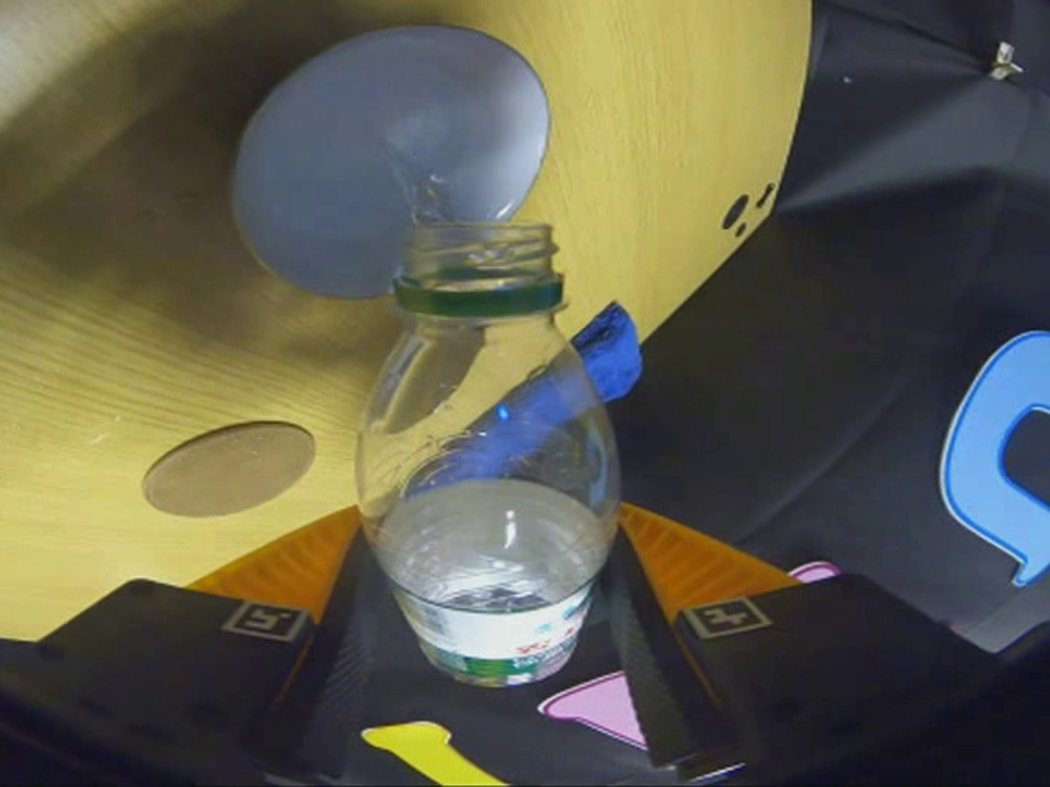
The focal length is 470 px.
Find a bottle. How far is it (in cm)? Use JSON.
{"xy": [490, 495], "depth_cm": 9.7}
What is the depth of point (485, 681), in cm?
11.9
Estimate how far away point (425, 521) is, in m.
0.099
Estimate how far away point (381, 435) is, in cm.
10.3
